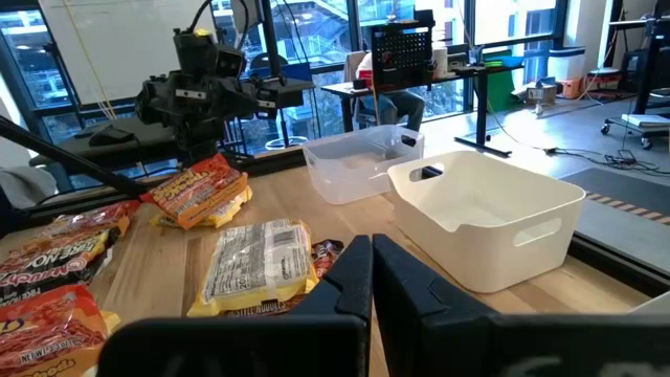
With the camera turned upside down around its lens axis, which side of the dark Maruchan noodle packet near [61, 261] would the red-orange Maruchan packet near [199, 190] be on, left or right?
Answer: left
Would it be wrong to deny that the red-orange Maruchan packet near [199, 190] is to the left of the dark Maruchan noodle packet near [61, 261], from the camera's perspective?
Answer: no
